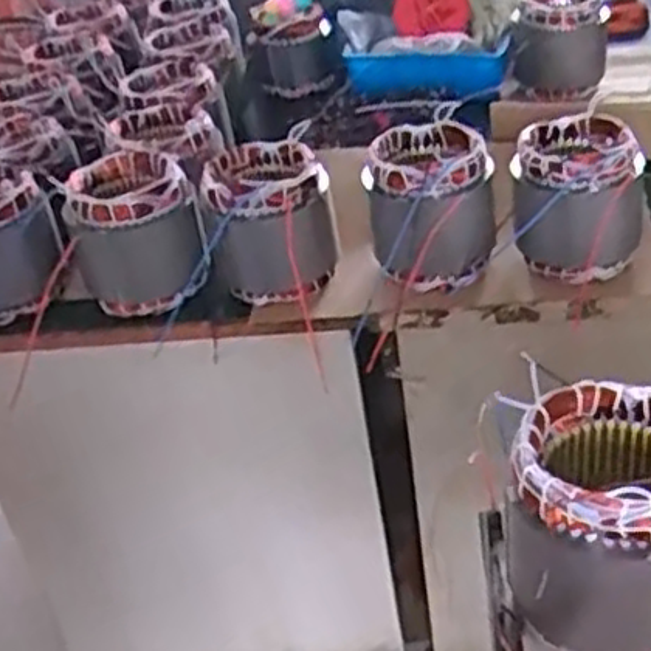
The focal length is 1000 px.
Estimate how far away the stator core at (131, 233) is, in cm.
127.1
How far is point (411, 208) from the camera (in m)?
1.171
